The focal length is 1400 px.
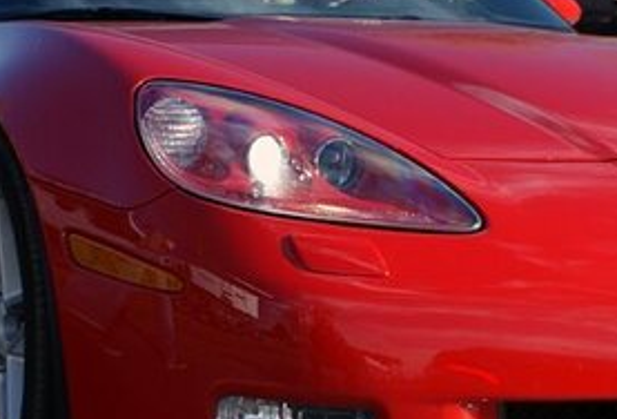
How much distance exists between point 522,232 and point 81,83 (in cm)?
83

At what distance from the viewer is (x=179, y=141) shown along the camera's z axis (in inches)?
88.9

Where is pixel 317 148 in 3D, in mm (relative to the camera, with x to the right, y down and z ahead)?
(14, -98, 2230)

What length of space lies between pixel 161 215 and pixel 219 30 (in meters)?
0.76

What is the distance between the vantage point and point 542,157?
2.26 m

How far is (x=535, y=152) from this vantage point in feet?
7.45

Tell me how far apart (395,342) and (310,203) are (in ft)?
0.87

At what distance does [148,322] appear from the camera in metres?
2.17

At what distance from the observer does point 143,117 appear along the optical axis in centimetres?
230

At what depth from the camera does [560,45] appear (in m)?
2.94

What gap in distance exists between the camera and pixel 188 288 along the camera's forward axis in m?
2.11

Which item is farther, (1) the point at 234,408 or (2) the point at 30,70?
(2) the point at 30,70

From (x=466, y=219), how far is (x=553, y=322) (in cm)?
21

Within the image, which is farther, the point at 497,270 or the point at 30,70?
the point at 30,70

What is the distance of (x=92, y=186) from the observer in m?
2.30

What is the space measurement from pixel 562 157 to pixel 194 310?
0.65 m

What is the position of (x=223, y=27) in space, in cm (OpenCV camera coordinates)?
(-17, -37, 286)

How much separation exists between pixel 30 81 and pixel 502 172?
35.7 inches

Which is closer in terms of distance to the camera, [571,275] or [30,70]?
[571,275]

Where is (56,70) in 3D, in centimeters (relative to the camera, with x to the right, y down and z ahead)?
(-45, -25, 253)

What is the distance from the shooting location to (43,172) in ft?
7.99
